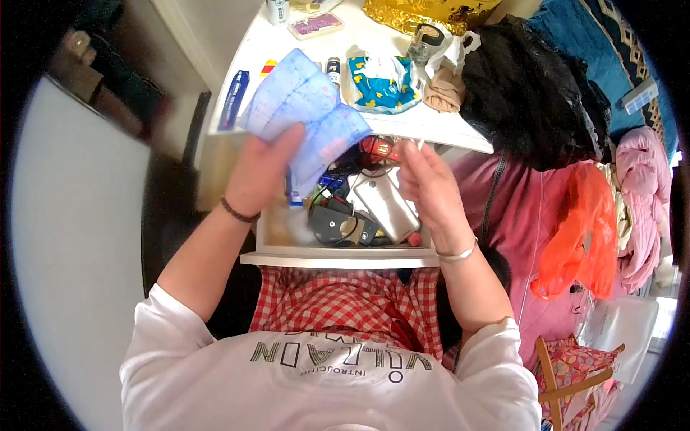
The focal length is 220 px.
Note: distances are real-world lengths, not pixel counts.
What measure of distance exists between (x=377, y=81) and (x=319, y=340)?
1.134ft

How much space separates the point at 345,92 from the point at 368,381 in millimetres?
365

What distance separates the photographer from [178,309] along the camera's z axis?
195mm

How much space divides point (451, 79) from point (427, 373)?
0.437m

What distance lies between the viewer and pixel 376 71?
0.254 metres

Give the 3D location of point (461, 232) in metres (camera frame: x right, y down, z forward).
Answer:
(0.140, 0.020, 0.253)

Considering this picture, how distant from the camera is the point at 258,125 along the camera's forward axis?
0.197 metres

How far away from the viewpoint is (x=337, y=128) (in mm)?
219

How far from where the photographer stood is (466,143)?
1.019ft

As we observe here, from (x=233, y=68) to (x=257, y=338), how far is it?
402 mm

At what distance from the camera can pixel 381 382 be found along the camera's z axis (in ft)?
0.641

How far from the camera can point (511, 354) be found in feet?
0.609

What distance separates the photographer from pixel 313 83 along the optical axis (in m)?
0.193

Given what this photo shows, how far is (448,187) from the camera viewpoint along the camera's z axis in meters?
0.240

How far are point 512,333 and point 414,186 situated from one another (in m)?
0.265

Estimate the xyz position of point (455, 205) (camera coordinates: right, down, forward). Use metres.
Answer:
(0.127, -0.014, 0.244)

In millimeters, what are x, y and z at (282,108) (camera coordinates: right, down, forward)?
(-69, -112, 203)

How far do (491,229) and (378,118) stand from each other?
0.326 meters
